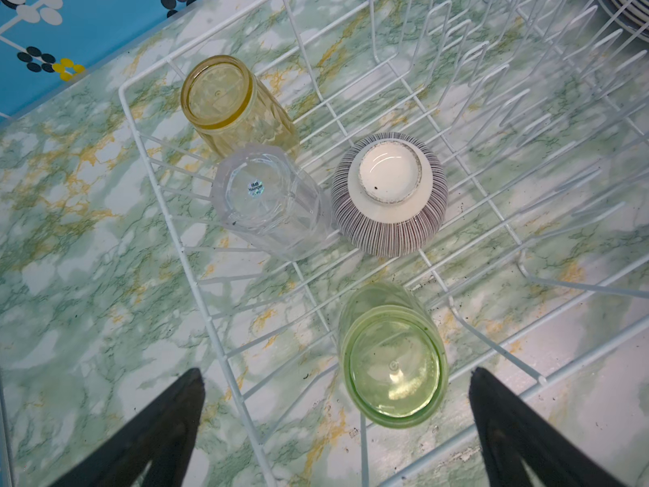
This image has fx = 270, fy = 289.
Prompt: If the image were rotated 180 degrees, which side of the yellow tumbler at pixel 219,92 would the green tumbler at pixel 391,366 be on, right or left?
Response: left

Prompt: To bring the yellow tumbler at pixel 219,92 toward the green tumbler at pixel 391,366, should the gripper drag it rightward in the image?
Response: yes

